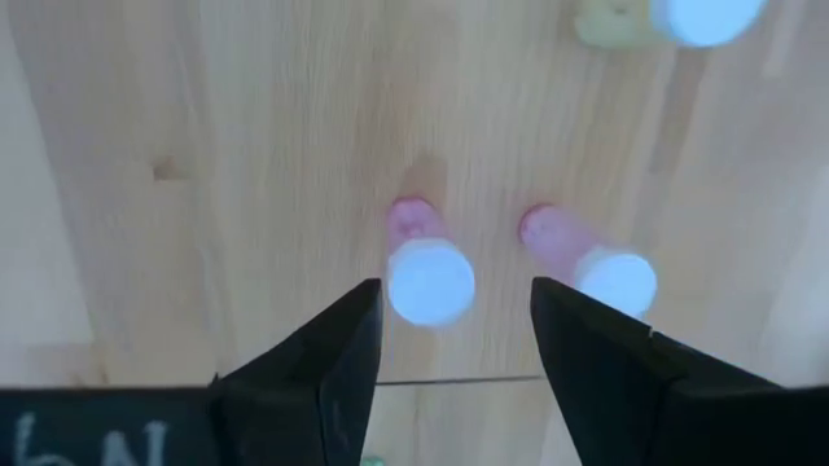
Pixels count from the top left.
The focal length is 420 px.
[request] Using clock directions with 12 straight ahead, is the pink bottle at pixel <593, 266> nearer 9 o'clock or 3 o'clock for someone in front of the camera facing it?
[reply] 9 o'clock
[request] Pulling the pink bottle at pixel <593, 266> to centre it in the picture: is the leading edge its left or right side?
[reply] left
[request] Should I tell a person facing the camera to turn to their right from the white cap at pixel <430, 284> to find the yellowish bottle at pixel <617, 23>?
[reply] no
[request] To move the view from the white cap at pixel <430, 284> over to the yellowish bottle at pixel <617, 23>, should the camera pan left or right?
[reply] right
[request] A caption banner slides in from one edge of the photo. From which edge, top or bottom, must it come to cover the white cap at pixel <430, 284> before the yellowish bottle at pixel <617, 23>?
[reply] bottom
